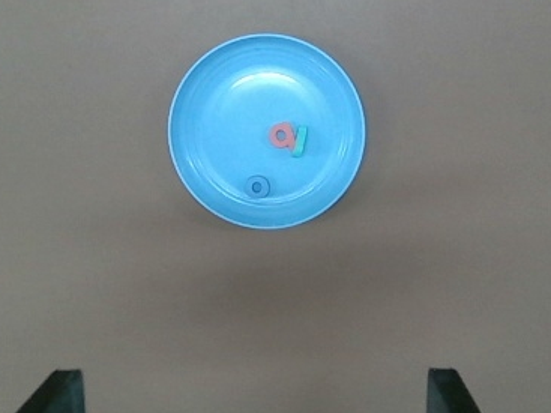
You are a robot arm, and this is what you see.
What's the spatial distance between the surface at [521, 131] and the surface at [298, 379]?
a. 0.254 m
b. 0.176 m
c. 0.366 m

c. 0.366 m

Which is nearer in depth, the surface at [298, 379] or the surface at [358, 126]?
a. the surface at [298, 379]
b. the surface at [358, 126]

b. the surface at [358, 126]

What's the range from the camera to the surface at [419, 33]?
a. 0.316 m
b. 1.908 m
c. 0.575 m
d. 1.047 m

c. 0.575 m

Depth to the surface at [521, 131], please.
a. 0.941 m
b. 0.596 m

b. 0.596 m

Give the depth of the surface at [239, 353] relative to the camera.
a. 5.267 m
b. 2.646 m
c. 0.667 m
d. 1.329 m

c. 0.667 m

What's the straight distance from the surface at [293, 217] over to the surface at [419, 33]?
a. 0.135 m
b. 0.227 m

b. 0.227 m

